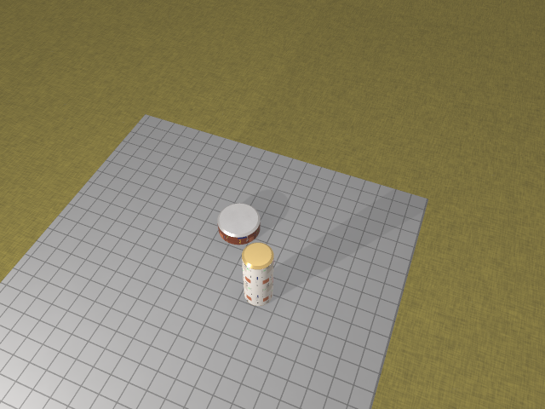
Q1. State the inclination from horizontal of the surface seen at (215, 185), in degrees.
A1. 0

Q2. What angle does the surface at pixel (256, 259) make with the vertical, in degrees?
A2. 90

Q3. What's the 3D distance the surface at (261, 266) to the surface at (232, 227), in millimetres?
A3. 187

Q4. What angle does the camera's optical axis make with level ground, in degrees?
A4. 51

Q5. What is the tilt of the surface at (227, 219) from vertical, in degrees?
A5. 90

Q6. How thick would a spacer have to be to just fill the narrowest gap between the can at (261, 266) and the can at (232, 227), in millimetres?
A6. 85

